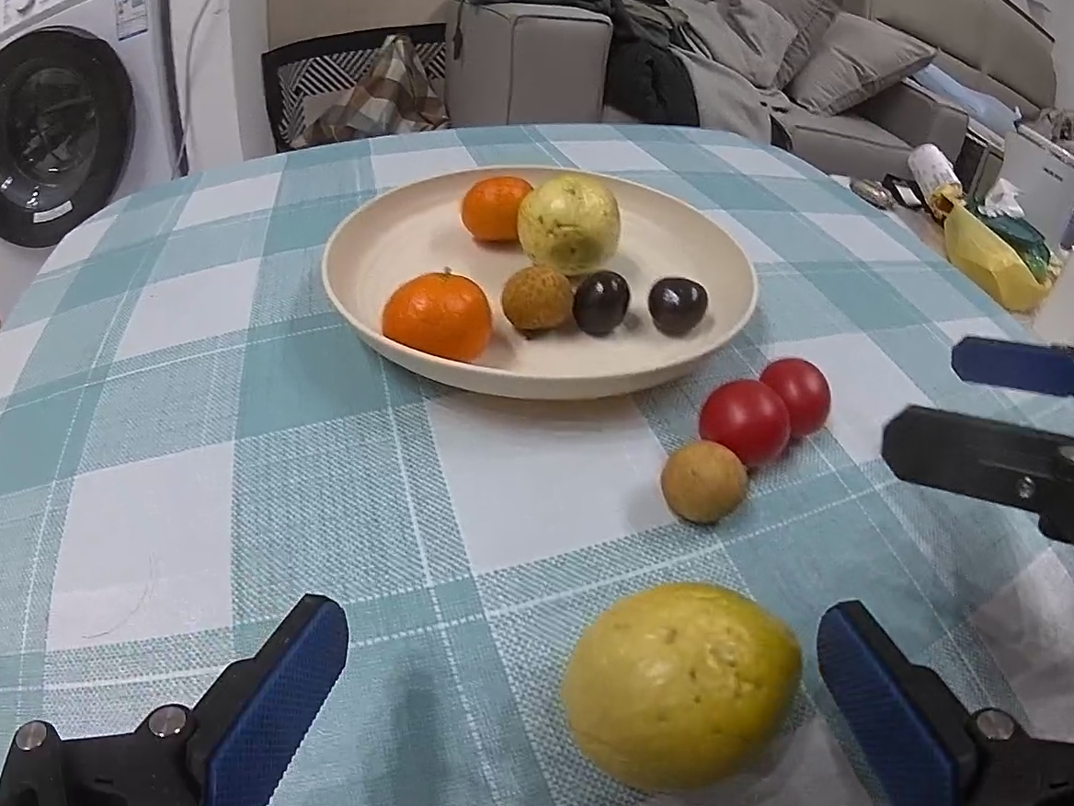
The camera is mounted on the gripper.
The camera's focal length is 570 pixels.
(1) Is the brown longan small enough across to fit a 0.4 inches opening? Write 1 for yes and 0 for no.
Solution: 0
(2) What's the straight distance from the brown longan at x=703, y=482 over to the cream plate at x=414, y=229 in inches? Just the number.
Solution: 8.3
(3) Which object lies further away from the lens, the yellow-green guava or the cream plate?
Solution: cream plate
